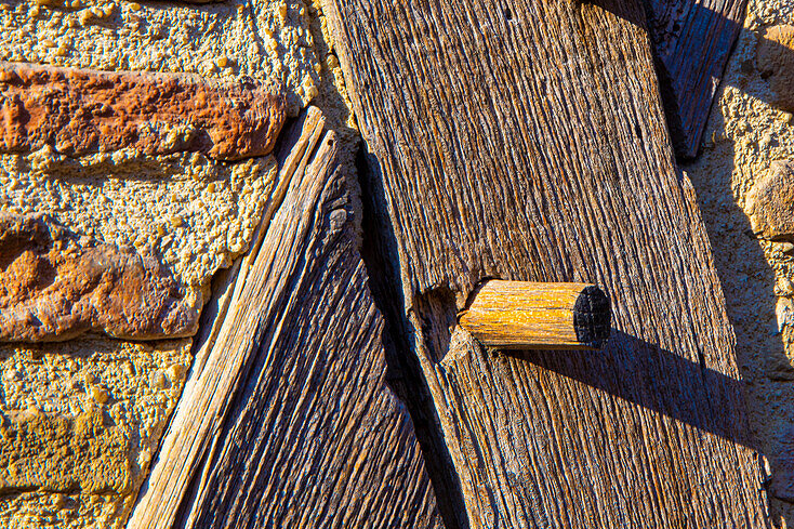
depth reading for the wooden dowel peg at (539, 315) = 60 cm
Euclidean distance the spot at (150, 354) to the wooden dowel peg at (539, 315) = 20 cm
the spot at (150, 354) depth estimate = 60 cm
